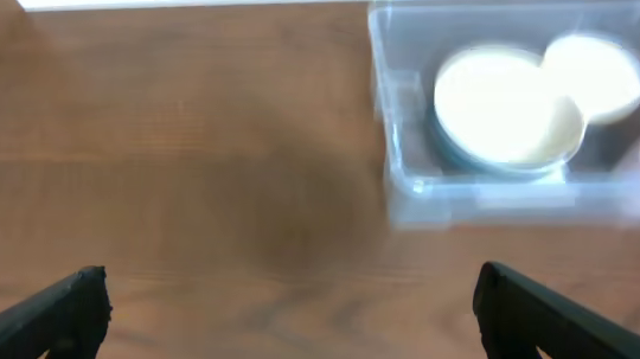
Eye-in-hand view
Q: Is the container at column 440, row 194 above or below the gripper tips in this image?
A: The container at column 440, row 194 appears above the gripper tips in the image.
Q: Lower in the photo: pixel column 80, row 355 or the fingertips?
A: In the photo, pixel column 80, row 355 appears lower than the fingertips.
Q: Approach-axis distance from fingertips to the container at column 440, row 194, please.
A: 23.2 cm along the approach axis.
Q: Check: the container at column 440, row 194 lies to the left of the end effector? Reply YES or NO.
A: NO
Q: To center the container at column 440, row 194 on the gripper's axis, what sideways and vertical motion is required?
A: Go 14.6 cm to the right and 12.4 cm down.
